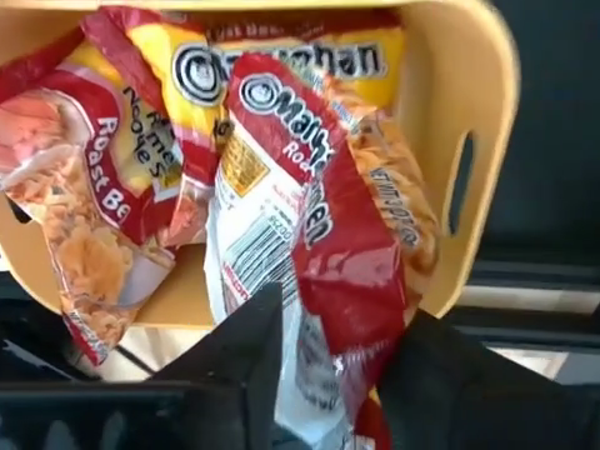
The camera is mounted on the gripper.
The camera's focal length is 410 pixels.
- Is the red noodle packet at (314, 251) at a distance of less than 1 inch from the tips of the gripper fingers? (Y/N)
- N
